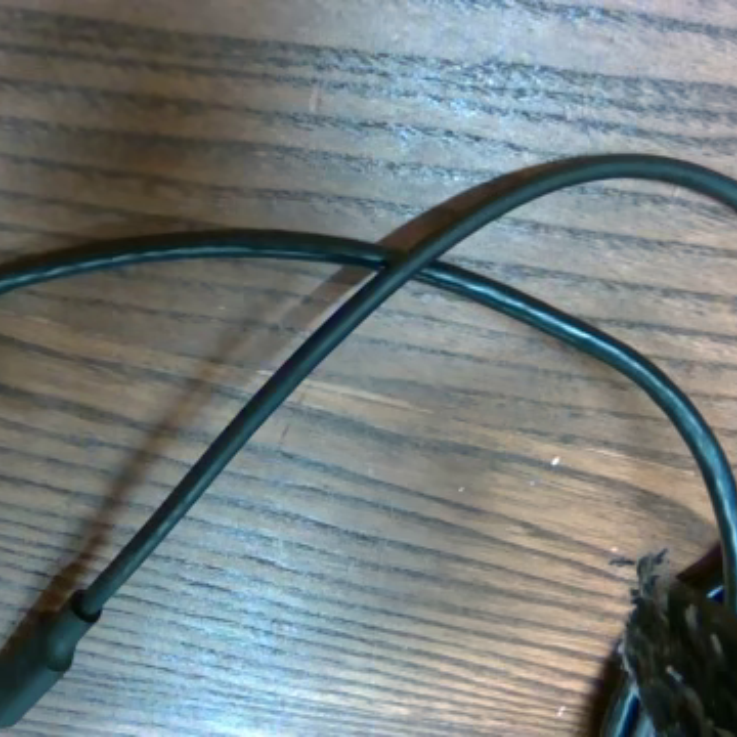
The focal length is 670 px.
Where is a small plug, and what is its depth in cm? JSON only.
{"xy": [29, 668], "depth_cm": 12.5}
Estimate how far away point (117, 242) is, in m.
0.111
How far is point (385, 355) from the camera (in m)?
0.121
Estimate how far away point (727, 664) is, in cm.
7.2
